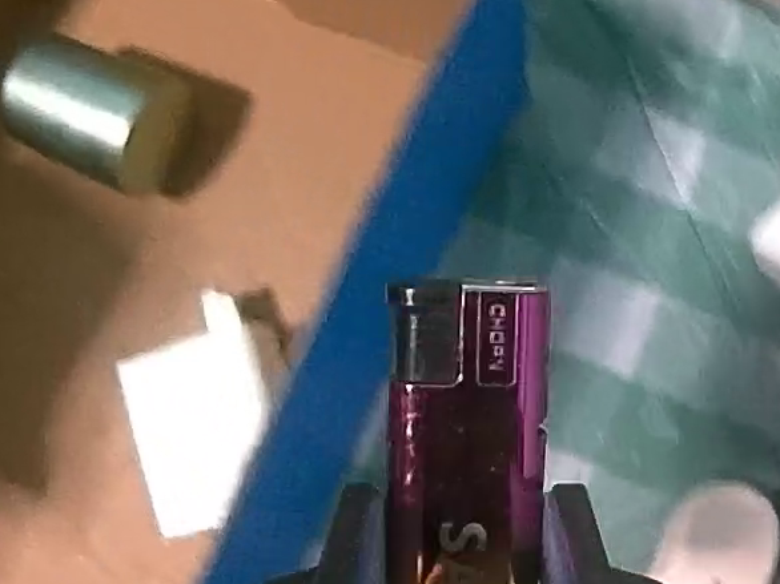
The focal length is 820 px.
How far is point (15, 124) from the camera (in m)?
0.257
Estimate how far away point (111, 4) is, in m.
0.299
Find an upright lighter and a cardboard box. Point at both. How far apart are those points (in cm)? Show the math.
Upright lighter: at (462, 508), depth: about 11.0 cm
Cardboard box: at (361, 270), depth: about 17.9 cm
Offset across the image: about 4.2 cm
Depth offset = 17.9 - 11.0 = 6.9 cm
Distance = sqrt(offset across the image^2 + depth offset^2) = sqrt(4.2^2 + 6.9^2) = 8.1 cm
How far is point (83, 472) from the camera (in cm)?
27.4
